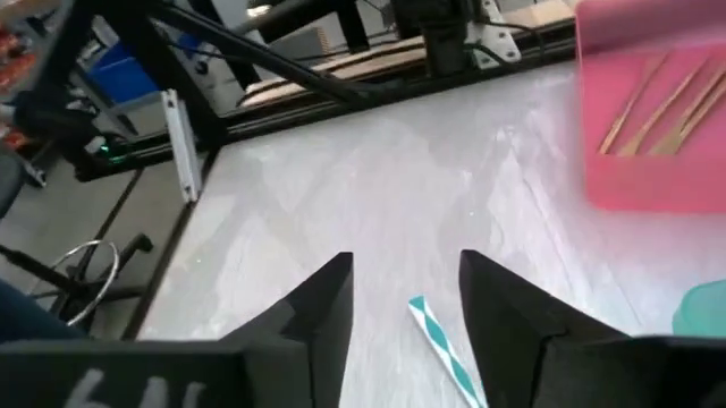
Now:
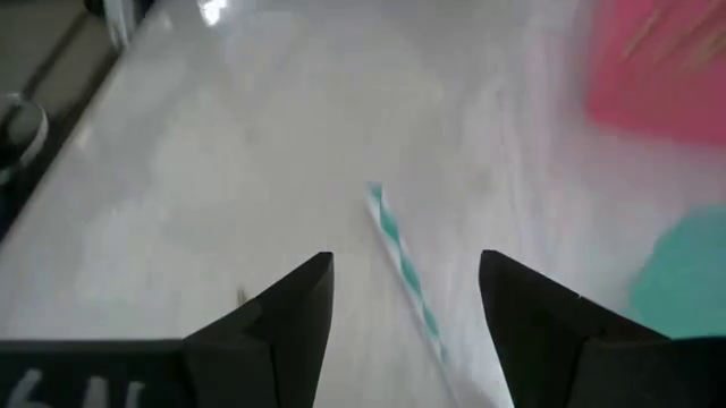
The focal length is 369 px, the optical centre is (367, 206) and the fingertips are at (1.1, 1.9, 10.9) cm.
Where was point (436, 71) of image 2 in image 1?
[450, 174]
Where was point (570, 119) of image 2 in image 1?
[579, 208]
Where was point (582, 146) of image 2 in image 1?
[596, 229]
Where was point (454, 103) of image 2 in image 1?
[472, 201]
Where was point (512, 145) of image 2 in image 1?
[531, 235]
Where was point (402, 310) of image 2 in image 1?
out of view
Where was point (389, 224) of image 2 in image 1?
[435, 331]
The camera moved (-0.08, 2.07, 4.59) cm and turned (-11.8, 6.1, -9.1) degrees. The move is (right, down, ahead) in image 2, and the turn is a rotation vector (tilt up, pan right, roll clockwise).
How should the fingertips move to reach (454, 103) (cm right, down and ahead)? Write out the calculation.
Match in image 1: (472, 201)
Lens distortion: small
Corrected for the turn = (472, 201) rotated by (11.8, -6.1, 9.1) degrees = (438, 139)
Shift in y = 139 − 103 = 36 px
Pixels from centre = 139 − 206 = -67 px
Depth = (focal length × move down − pixels from centre × move ahead) / shift = (369 × 2.07 − (-67) × 4.59) / 36 = (763.83 − (-307.53)) / 36 = 1071.36 / 36 = 29.8 cm
Right of the camera = (x − centre x) × depth / focal length = (454 − 367) × 29.8 / 369 = 7.0 cm
Down from the camera = (y − centre y) × depth / focal length = (103 − 206) × 29.8 / 369 = -8.3 cm
Offset = (right, down, depth) − fingertips = (7.0, -8.3, 29.8) − (1.1, 1.9, 10.9) = (5.9, -10.2, 18.9) cm
If I closed now, would that point be between the fingertips? no
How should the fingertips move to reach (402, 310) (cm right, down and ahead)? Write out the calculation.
Match in image 1: out of view, so can't triangulate
Depth ≈ 22.5 cm
Right of the camera = (x − centre x) × depth / focal length = (402 − 367) × 22.5 / 369 = 2.1 cm
Down from the camera = (y − centre y) × depth / focal length = (310 − 206) × 22.5 / 369 = 6.3 cm
Offset = (right, down, depth) − fingertips = (2.1, 6.3, 22.5) − (1.1, 1.9, 10.9) = (1.0, 4.4, 11.6) cm
If I closed now, would that point be between the fingertips? no
